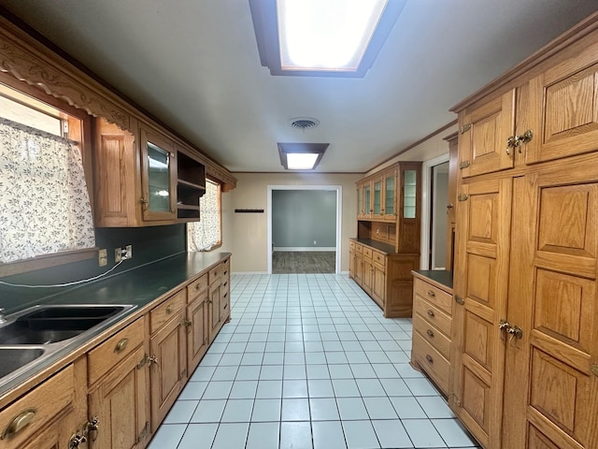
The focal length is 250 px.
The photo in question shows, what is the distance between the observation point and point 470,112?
1.49 metres

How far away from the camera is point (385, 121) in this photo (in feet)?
8.46

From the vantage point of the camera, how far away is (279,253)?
367 inches

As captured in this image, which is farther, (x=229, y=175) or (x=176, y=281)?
(x=229, y=175)

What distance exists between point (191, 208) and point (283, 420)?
2295mm

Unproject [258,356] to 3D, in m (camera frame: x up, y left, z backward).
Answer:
(-1.28, 0.39, -2.45)

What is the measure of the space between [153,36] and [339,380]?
8.71ft

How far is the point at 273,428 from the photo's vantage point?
1625mm

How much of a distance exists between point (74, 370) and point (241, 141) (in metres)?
2.87

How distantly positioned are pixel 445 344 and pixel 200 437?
1750 millimetres

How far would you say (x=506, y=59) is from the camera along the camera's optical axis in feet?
5.09

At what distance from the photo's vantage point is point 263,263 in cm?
586

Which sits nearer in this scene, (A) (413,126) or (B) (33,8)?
(B) (33,8)

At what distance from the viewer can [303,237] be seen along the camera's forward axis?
9.77 metres

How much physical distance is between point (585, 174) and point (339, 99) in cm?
159

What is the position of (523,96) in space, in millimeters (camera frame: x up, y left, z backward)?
(580, -1021, -1154)

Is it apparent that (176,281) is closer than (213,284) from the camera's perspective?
Yes

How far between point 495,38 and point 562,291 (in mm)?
1311

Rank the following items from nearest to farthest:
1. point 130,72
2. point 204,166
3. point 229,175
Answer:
point 130,72 < point 204,166 < point 229,175

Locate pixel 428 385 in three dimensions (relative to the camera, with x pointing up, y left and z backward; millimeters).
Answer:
(-1303, -1046, -2053)

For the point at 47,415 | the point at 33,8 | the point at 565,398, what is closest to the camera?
the point at 47,415

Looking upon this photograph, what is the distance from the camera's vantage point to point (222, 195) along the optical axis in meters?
5.30

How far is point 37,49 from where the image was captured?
1.07 metres
